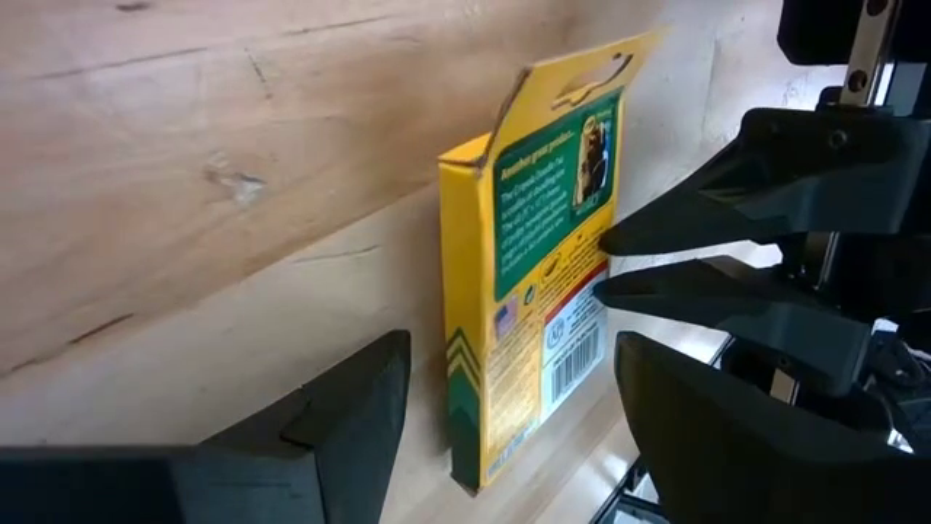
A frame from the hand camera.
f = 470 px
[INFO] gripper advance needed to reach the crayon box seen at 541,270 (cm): 1.4
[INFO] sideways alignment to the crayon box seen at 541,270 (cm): 0.8 to the right
